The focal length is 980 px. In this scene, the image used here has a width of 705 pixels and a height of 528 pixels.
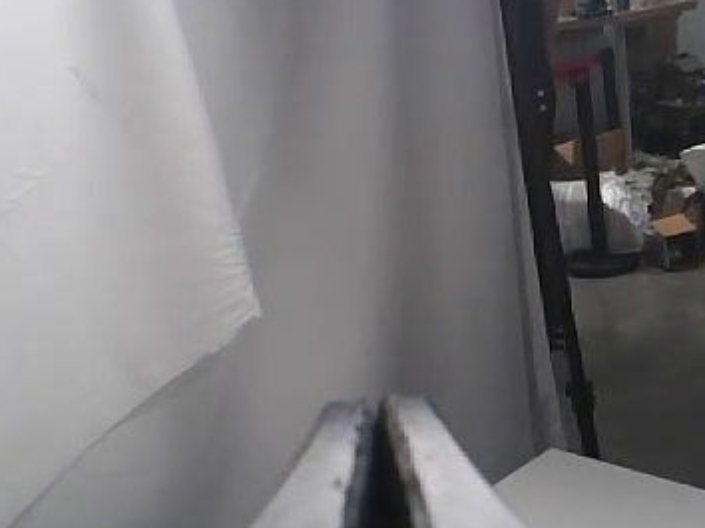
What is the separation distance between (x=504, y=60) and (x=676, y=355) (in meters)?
1.57

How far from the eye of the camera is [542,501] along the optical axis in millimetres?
887

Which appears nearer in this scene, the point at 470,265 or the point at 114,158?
the point at 114,158

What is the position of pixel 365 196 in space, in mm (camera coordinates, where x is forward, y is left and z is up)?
(995, -13, 69)

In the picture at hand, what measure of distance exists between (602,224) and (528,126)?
1929 mm

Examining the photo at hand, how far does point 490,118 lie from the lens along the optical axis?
1.07 meters

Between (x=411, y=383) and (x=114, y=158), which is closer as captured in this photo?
(x=114, y=158)

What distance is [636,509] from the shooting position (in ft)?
2.80

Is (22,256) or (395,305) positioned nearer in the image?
(22,256)

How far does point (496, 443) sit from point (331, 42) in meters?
0.51

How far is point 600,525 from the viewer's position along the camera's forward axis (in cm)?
83.8

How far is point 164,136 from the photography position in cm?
80.6

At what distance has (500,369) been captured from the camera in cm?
114.2

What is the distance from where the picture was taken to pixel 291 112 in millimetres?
931

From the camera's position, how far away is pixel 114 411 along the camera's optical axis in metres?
0.87

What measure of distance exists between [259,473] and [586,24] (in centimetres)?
281.3

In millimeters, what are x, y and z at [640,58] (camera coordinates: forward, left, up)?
(3822, -1128, 804)

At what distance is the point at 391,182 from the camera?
1010 millimetres

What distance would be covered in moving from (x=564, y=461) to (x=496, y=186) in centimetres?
31.5

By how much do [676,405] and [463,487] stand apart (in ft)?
7.27

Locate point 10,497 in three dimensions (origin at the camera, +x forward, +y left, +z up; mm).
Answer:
(832, 285, -194)
